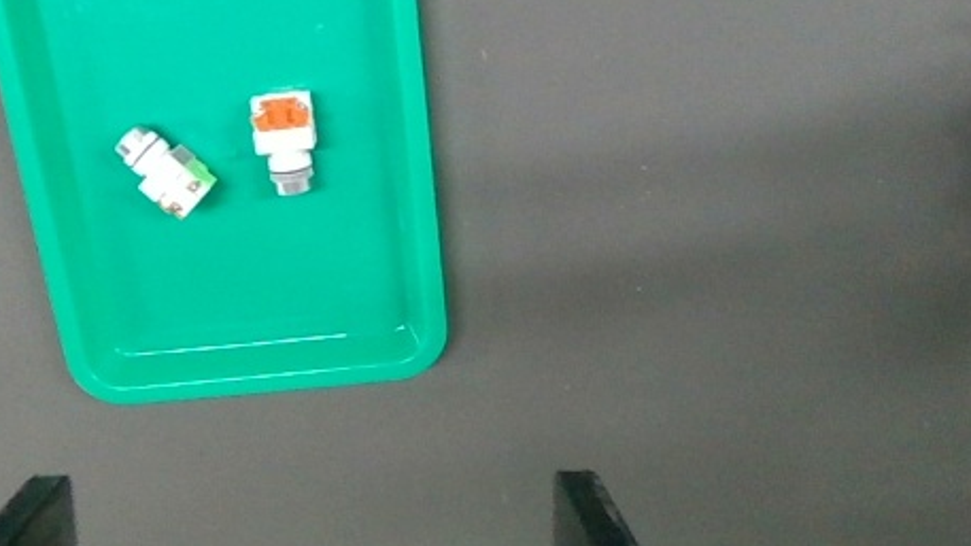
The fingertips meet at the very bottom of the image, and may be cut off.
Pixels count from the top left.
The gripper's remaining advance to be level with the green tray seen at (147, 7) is 376 mm.
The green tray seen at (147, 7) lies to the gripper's left.
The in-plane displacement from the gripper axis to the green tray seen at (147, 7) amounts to 132 mm left and 164 mm up.
